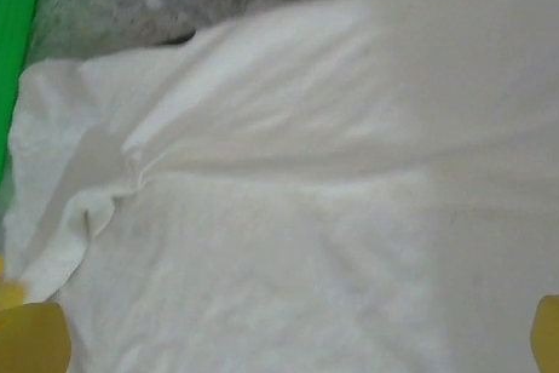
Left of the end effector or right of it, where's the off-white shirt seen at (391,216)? Relative to the end effector, the off-white shirt seen at (391,216) falls on the right.
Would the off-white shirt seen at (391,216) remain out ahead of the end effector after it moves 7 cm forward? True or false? true
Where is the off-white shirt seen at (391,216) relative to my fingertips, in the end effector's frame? Using the gripper's own axes, the move from the fingertips to the off-white shirt seen at (391,216) is 5.5 cm right, 8.4 cm down and 16.1 cm forward.
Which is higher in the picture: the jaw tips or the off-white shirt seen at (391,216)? The off-white shirt seen at (391,216) is higher in the picture.
